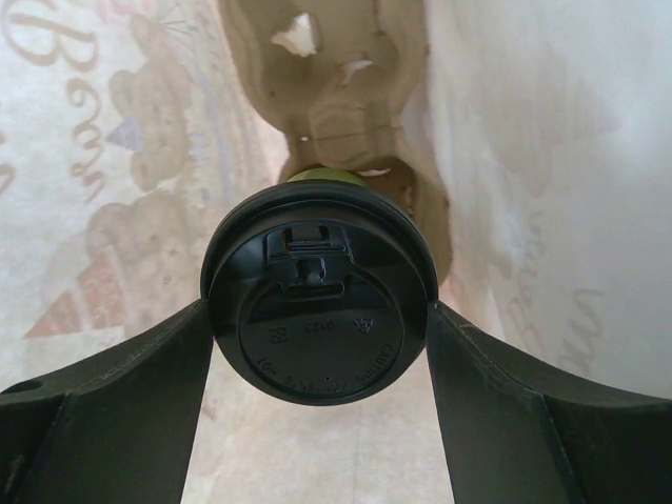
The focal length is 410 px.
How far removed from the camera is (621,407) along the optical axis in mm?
45

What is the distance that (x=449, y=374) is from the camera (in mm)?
113

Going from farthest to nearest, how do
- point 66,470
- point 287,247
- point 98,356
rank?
point 287,247 > point 98,356 > point 66,470

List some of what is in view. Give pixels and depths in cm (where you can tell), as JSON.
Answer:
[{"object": "brown cardboard cup carrier", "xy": [327, 84]}, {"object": "takeout coffee", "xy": [317, 295], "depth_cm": 13.4}]

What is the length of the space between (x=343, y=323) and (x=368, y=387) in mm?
28

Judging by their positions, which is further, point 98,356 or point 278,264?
point 278,264

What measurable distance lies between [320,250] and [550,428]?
83mm

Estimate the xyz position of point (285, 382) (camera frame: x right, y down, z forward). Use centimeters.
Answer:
(-1.7, 4.6, 14.3)

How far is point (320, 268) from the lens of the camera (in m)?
0.132

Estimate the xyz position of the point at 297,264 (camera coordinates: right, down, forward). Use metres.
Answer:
(-0.012, 0.004, 0.131)

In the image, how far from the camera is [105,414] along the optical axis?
0.247 ft

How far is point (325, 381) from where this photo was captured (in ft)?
0.470

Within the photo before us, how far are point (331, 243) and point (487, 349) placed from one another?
56mm

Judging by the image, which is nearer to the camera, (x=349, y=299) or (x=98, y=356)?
(x=98, y=356)

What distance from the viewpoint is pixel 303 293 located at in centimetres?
13.4

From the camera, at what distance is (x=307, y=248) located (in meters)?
0.129

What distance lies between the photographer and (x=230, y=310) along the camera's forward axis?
134 millimetres
